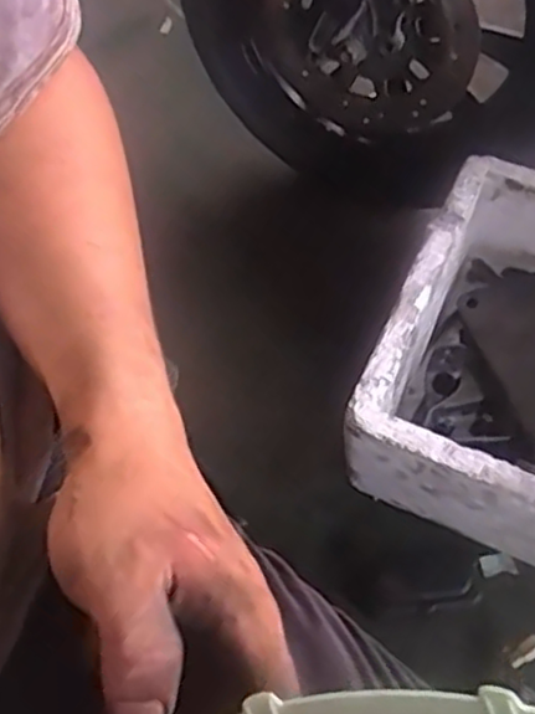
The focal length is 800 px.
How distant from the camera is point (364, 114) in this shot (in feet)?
2.637

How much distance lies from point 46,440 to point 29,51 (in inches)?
6.76

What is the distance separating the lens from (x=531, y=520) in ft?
2.046

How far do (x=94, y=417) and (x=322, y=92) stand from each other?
1.973 feet

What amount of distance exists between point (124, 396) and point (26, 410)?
87 millimetres

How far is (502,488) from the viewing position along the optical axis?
1.997ft

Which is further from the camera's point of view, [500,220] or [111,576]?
[500,220]

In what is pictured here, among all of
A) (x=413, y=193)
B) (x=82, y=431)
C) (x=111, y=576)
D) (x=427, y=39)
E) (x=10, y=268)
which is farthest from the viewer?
(x=413, y=193)

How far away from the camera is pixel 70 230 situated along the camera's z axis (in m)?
0.347

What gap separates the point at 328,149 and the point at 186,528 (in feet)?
2.283

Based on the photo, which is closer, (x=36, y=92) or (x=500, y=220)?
(x=36, y=92)

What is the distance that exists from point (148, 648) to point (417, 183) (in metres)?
0.739

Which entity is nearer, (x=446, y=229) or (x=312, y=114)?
(x=446, y=229)

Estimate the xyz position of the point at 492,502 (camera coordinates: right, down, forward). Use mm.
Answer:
(176, 113, 627)

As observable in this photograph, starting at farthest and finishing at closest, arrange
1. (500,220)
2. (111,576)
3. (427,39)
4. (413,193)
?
(413,193) > (500,220) > (427,39) > (111,576)

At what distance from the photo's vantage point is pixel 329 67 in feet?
2.561

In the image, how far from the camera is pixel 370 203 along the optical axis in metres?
0.888

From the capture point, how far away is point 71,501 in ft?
0.932

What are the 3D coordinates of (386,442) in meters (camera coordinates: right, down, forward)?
(0.096, 0.068, 0.645)

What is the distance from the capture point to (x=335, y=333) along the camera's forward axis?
84.1 cm

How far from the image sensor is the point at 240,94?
87.3 centimetres

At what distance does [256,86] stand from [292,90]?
40 mm

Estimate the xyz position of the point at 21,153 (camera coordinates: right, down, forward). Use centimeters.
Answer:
(-10.8, -9.0, 35.5)
